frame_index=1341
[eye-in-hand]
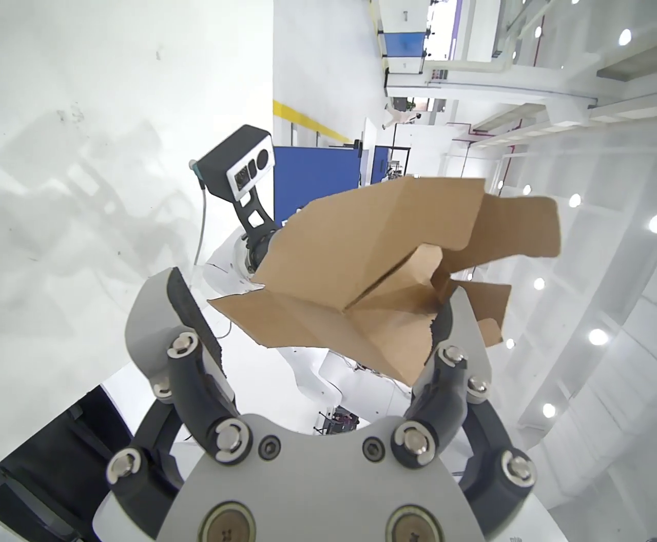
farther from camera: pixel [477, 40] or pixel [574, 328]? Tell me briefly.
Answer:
My answer is pixel [477, 40].
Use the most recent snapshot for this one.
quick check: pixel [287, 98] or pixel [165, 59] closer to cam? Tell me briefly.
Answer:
Pixel [165, 59].
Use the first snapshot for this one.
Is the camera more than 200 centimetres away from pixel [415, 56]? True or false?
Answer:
true
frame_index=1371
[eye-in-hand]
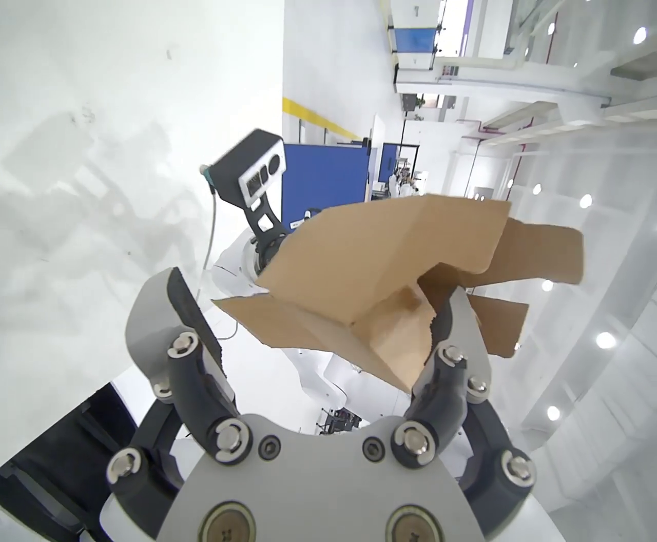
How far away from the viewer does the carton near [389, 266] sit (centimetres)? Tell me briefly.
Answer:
The camera is 12 centimetres from the carton near [389, 266].
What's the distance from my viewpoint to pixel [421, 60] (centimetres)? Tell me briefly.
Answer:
502 centimetres or so.
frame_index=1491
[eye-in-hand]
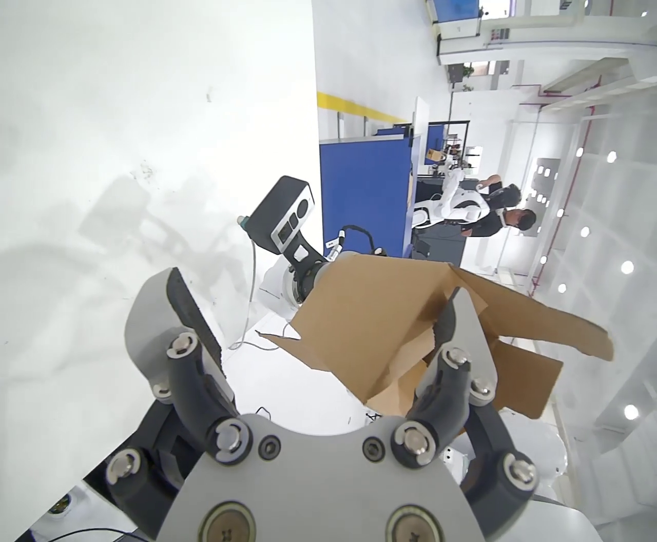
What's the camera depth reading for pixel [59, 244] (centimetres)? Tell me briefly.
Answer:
Around 20 centimetres.
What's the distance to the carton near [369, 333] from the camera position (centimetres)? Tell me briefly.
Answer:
Around 14 centimetres.
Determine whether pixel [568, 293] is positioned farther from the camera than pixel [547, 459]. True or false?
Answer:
true
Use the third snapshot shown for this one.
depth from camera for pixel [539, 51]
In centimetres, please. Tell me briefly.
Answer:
Looks like 417 centimetres.
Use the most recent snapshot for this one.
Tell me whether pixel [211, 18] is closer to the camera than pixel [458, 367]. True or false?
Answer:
false
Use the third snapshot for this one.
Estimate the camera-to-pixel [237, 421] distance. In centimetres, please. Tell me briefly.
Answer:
It's roughly 6 centimetres from the lens.
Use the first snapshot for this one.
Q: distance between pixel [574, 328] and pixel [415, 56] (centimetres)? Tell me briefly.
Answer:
Roughly 625 centimetres in a straight line.
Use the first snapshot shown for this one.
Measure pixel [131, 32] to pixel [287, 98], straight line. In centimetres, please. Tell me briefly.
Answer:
Around 213 centimetres, point to point.
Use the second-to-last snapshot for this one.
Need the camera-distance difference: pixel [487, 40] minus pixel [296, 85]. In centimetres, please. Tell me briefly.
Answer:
Roughly 303 centimetres farther from the camera.
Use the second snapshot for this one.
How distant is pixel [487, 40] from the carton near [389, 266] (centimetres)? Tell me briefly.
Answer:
Around 807 centimetres.
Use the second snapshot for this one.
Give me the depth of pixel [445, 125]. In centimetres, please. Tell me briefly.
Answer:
Estimated at 662 centimetres.
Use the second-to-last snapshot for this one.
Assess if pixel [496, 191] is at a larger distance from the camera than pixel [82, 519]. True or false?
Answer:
true
